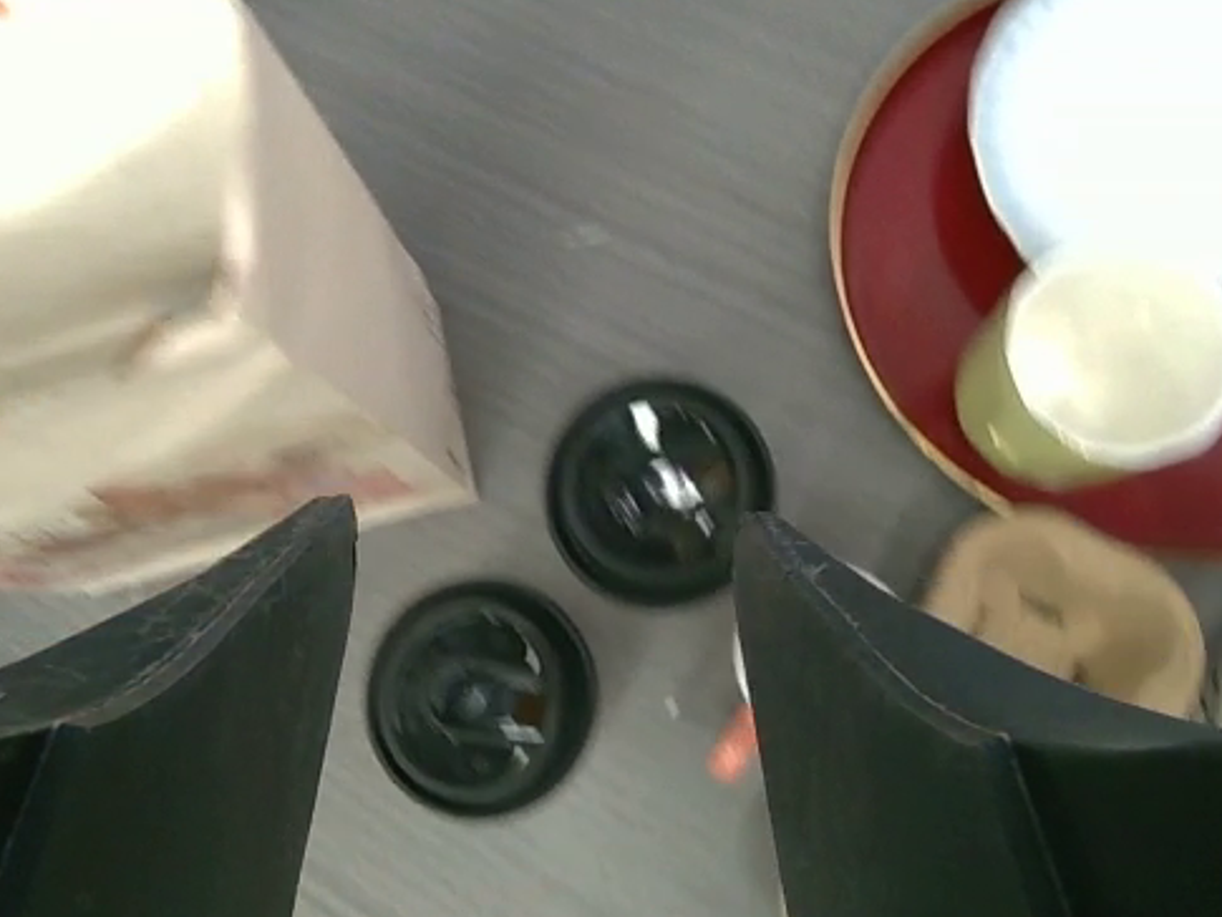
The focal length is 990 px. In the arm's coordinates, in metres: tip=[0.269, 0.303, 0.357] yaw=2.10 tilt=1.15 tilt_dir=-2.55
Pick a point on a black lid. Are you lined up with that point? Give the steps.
Black lid: pixel (485, 696)
Where the gripper would land if it went straight down: (654, 647)
Error right in the image ~ -0.055 m
Error up in the image ~ -0.023 m
Image right, in the arm's axes = (cos(yaw), sin(yaw)) = (cos(2.10), sin(2.10)) = (-0.505, 0.863)
Image up, in the arm's axes = (-sin(yaw), cos(yaw)) = (-0.863, -0.505)
Move = error right * image right + error up * image up = -0.055 * (-0.505, 0.863) + (-0.023) * (-0.863, -0.505) = (0.048, -0.036) m
Target = tip + move = (0.269, 0.303) + (0.048, -0.036) = (0.317, 0.267) m
Distance to move = sqrt(0.048**2 + (-0.036)**2) = 0.060 m
Lined up (within 0.02 m)? 0.060 >= 0.02, so no
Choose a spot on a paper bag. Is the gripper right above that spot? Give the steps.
Paper bag: pixel (86, 306)
Where the gripper would land if it went straight down: (654, 647)
Error right in the image ~ -0.224 m
Error up in the image ~ 0.132 m
Image right, in the arm's axes = (cos(yaw), sin(yaw)) = (cos(2.10), sin(2.10)) = (-0.505, 0.863)
Image up, in the arm's axes = (-sin(yaw), cos(yaw)) = (-0.863, -0.505)
Move = error right * image right + error up * image up = -0.224 * (-0.505, 0.863) + 0.132 * (-0.863, -0.505) = (-0.001, -0.260) m
Target = tip + move = (0.269, 0.303) + (-0.001, -0.260) = (0.268, 0.043) m
Distance to move = sqrt((-0.001)**2 + (-0.260)**2) = 0.260 m
Lined up (within 0.02 m)? 0.260 >= 0.02, so no
